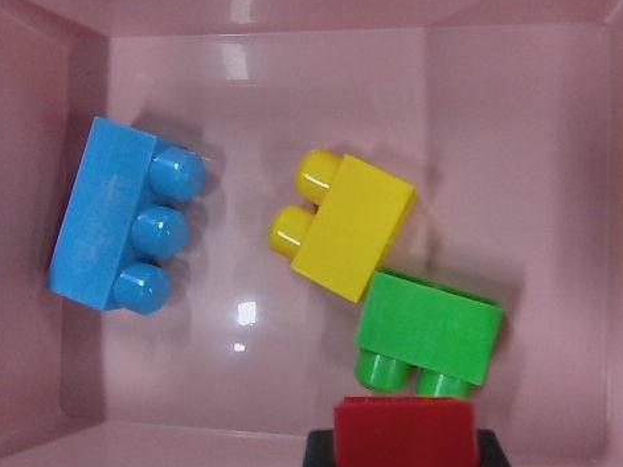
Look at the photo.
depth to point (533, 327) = 308 mm
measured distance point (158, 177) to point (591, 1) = 227 mm
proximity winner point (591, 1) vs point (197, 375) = point (591, 1)
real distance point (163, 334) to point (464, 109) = 209 mm
